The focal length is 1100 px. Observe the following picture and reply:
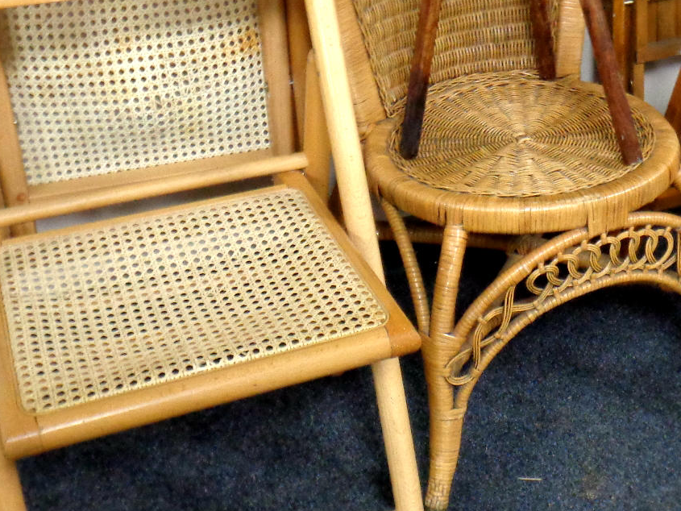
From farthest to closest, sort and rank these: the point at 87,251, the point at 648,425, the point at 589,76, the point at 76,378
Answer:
the point at 589,76
the point at 648,425
the point at 87,251
the point at 76,378

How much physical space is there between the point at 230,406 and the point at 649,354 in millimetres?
682

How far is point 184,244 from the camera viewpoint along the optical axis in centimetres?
136

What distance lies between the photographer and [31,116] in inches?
60.0

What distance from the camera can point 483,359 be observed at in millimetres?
1467

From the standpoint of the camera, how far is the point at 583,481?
5.10 ft

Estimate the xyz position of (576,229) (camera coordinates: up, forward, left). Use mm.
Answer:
(34, 1398, -305)

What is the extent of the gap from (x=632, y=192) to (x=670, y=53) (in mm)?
621

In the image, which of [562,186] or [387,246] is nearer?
[562,186]

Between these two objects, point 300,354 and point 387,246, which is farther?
point 387,246

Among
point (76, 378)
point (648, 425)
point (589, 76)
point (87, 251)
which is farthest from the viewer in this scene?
point (589, 76)

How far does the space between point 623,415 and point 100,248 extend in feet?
2.68

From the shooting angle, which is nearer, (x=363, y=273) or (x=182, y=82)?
(x=363, y=273)

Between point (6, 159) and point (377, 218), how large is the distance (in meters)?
0.72

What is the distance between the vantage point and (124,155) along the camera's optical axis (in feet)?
5.18

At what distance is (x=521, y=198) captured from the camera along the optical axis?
138 cm

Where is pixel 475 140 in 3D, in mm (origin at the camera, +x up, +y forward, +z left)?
(164, 1551, -193)

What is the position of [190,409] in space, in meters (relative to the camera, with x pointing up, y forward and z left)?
(-0.15, 1.10, 0.14)

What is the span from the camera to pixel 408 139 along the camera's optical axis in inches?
59.6

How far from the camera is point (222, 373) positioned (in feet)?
3.70

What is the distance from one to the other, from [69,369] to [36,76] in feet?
1.69

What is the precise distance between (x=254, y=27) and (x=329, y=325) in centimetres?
56

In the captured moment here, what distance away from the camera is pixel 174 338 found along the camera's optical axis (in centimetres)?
119
